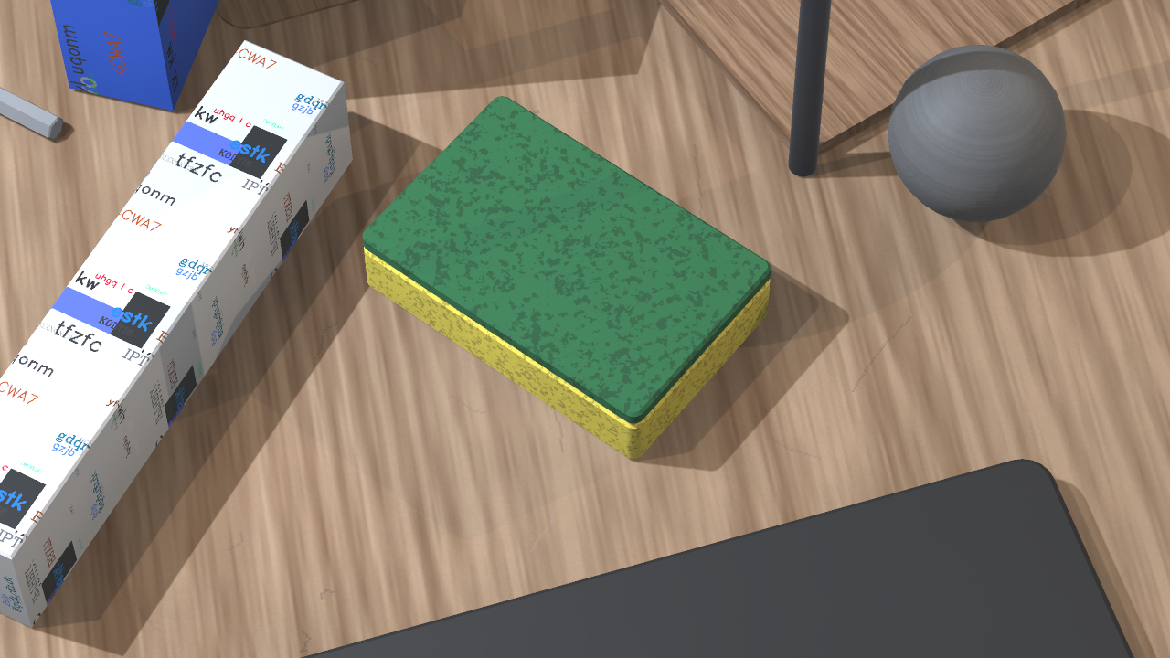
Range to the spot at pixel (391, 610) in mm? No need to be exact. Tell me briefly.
Approximately 1058 millimetres.
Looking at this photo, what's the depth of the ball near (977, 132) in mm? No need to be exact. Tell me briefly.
1090 millimetres from the camera.
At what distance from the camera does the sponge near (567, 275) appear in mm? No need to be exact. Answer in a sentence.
It's about 1090 millimetres away.
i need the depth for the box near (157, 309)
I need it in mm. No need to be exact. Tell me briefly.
1064 millimetres, roughly.
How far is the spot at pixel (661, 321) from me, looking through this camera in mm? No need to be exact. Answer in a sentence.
I'd estimate 1080 millimetres.
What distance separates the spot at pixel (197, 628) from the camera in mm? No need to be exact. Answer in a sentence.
That's 1055 millimetres.
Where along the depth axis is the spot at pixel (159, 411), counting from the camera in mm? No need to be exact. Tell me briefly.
Depth: 1079 millimetres.
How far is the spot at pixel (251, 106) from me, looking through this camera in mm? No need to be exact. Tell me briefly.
1106 millimetres from the camera.
